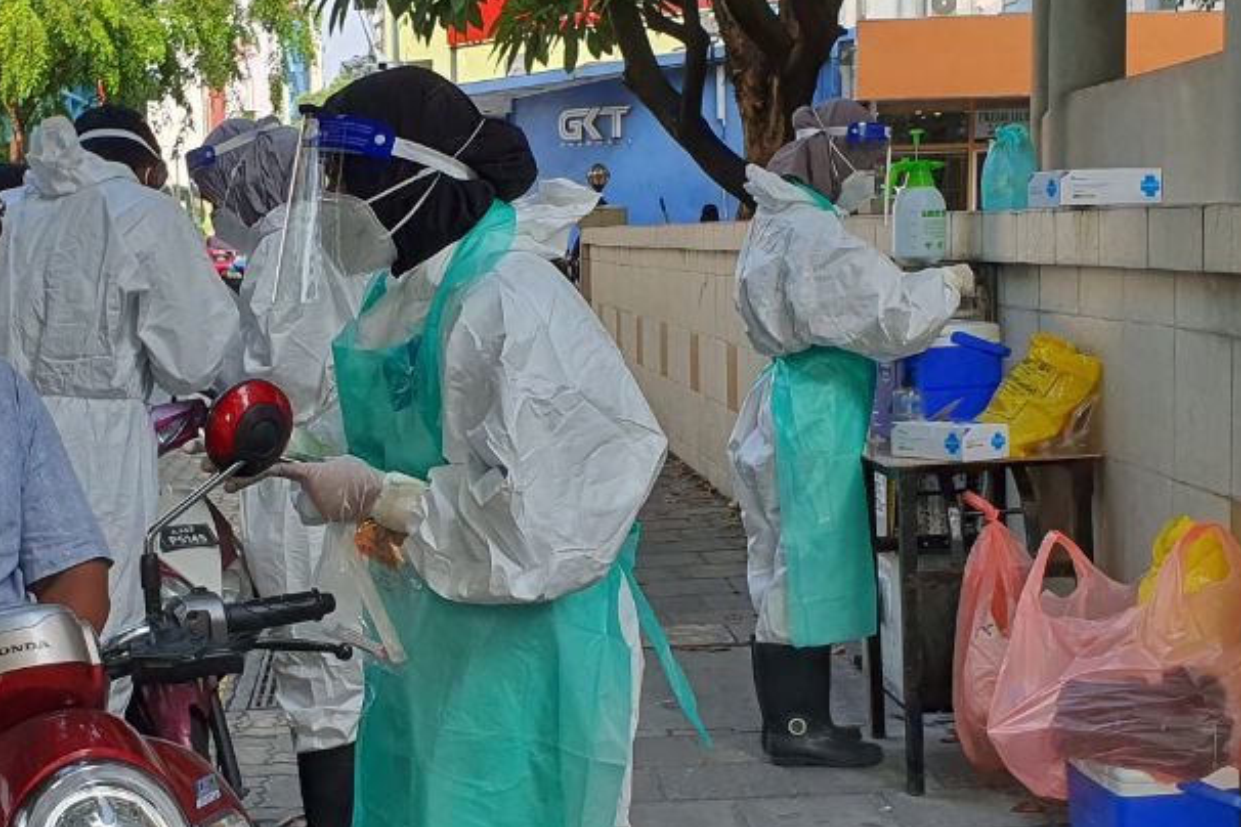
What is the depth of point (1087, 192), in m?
6.55
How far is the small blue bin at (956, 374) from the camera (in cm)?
685.9
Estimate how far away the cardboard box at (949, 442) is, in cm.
622.7
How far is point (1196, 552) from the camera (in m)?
5.18
